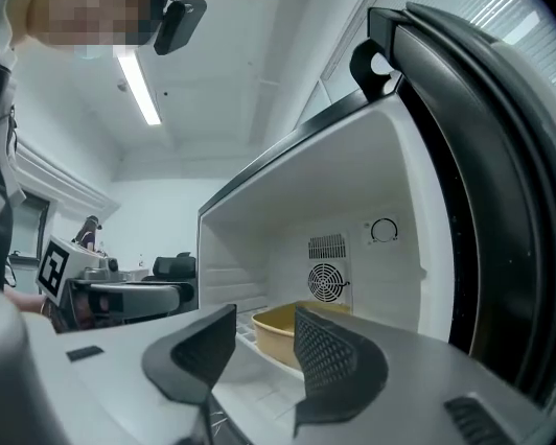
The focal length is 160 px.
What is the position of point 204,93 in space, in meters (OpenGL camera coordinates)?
(-1.088, 2.020, -1.920)

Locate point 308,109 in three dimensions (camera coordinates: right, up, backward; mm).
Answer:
(290, 1023, -1265)

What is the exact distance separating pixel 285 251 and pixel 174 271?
102.6cm

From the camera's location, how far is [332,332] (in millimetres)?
69

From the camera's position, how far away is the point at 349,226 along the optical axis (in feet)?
1.001

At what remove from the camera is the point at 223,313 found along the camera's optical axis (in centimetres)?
9.2

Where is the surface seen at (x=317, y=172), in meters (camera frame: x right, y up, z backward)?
(0.042, 0.053, -0.164)

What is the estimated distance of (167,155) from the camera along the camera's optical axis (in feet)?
8.593

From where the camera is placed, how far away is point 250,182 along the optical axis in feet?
0.639

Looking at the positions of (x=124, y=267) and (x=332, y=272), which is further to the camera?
(x=124, y=267)

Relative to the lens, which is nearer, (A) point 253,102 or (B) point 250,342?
(B) point 250,342

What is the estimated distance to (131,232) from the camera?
2.077 metres

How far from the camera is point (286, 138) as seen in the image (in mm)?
152

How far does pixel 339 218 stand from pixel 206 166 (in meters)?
3.099

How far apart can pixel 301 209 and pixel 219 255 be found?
0.219m

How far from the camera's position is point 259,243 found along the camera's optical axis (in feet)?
1.411

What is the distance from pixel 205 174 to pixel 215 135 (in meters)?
0.866

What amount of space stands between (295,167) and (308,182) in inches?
1.24

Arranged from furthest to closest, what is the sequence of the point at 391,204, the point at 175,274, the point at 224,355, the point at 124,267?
the point at 124,267 > the point at 175,274 > the point at 391,204 > the point at 224,355

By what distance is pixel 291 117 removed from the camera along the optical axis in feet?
5.426

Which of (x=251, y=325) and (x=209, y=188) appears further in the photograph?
(x=209, y=188)

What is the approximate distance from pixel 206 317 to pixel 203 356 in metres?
0.024

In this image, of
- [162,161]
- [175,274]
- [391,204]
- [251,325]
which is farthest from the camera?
[162,161]
